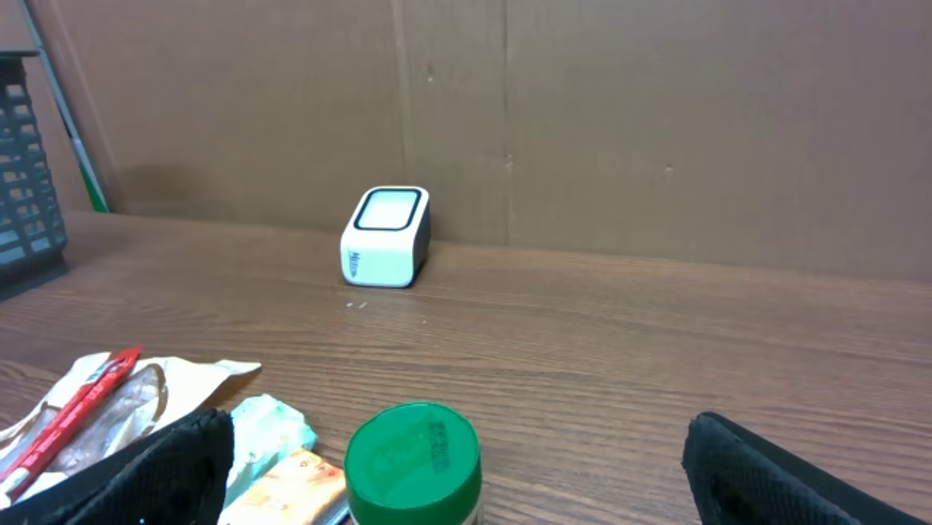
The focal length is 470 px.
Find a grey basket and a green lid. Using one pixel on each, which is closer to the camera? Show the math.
Grey basket: pixel (34, 239), depth ≈ 60.2 cm
Green lid: pixel (412, 467), depth ≈ 22.0 cm
Compare the depths: 22.0 < 60.2
Closer: green lid
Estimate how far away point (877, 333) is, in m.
0.429
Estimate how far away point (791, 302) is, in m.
0.484
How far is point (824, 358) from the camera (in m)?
0.401
